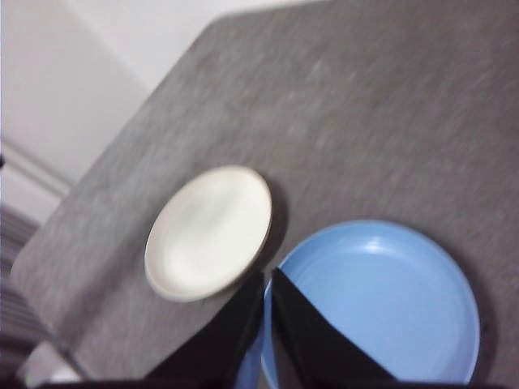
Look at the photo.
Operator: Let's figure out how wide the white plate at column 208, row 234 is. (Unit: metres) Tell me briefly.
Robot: About 0.20m.
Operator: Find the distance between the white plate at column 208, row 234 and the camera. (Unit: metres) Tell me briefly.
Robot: Looks like 0.51m.
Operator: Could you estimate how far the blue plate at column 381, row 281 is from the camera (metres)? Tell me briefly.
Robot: Looks like 0.36m.
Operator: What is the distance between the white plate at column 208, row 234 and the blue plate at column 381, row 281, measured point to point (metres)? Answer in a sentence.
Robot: I'd say 0.25m.
